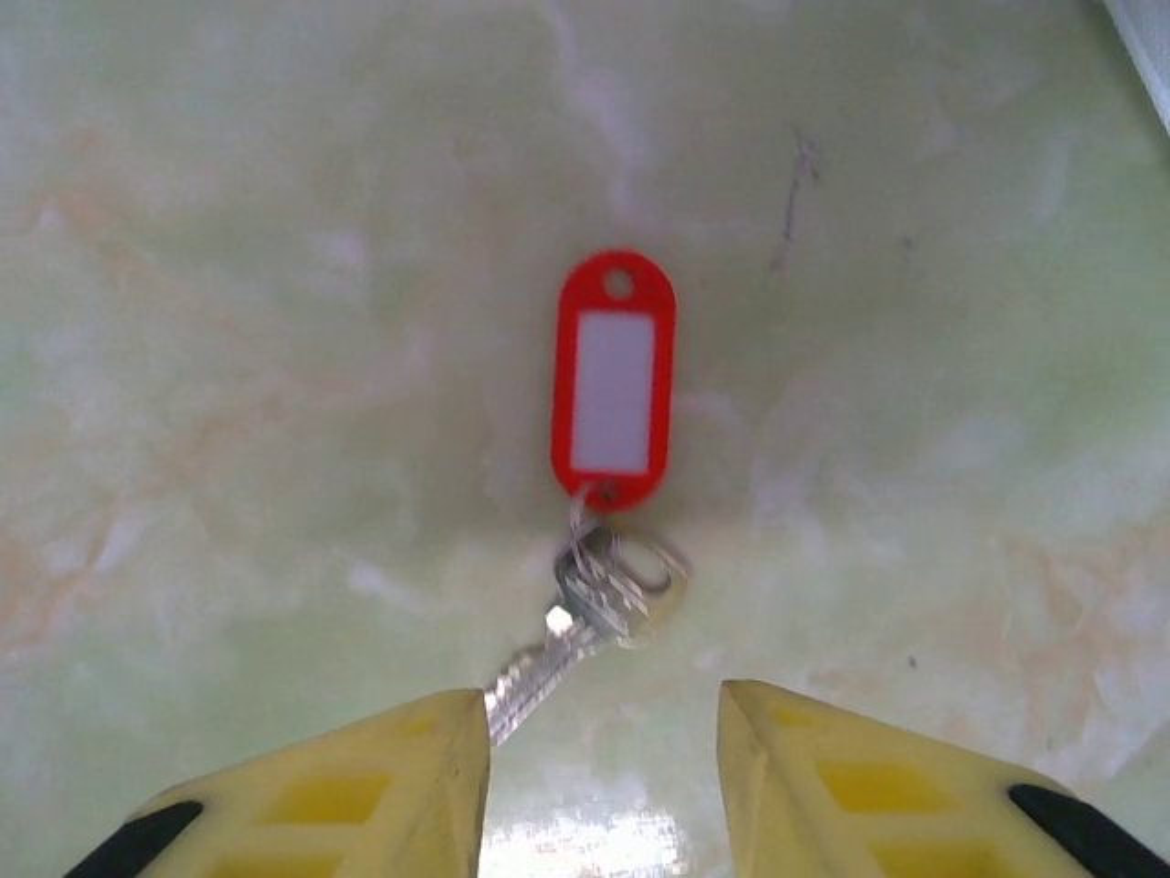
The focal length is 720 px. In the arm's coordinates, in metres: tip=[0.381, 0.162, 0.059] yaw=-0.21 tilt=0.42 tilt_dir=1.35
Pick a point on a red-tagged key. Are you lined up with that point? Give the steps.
Red-tagged key: at (613, 375)
Going straight down, the gripper lands at: (601, 623)
Offset right in the picture ≈ 0.004 m
Offset up in the picture ≈ 0.048 m
Picture right, in the arm's axes = (cos(yaw), sin(yaw)) = (cos(-0.21), sin(-0.21)) = (0.978, -0.208)
Picture up, in the arm's axes = (-sin(yaw), cos(yaw)) = (0.208, 0.978)
Move = offset right · picture right + offset up · picture up = 0.004 · (0.978, -0.208) + 0.048 · (0.208, 0.978) = (0.014, 0.046) m
New position = tip + move = (0.381, 0.162) + (0.014, 0.046) = (0.395, 0.208) m
Distance to move = √(0.014² + 0.046²) = 0.048 m
Lined up (within 0.02 m)? 0.048 ≥ 0.02, so no
